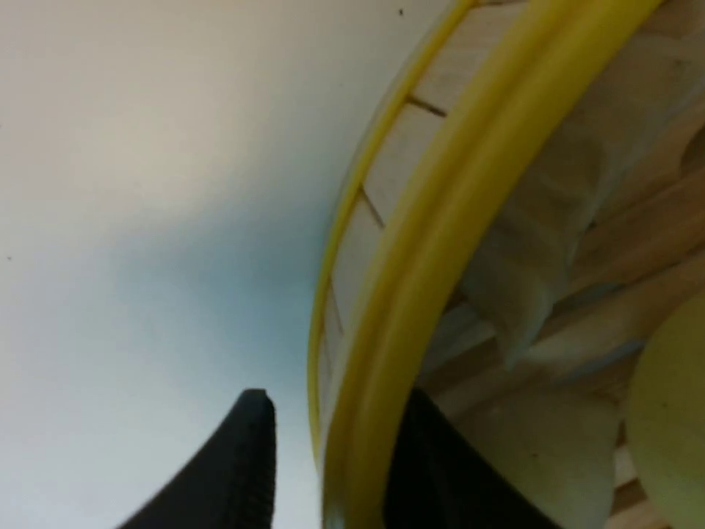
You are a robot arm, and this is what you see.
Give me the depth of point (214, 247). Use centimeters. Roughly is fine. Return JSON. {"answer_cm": 13}
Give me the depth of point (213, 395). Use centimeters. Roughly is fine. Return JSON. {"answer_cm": 14}
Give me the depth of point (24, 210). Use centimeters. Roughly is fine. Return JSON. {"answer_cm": 13}
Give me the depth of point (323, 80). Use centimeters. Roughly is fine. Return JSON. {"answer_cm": 12}
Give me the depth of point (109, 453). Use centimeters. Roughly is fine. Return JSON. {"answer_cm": 14}
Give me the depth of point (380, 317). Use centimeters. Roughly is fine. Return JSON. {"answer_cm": 7}
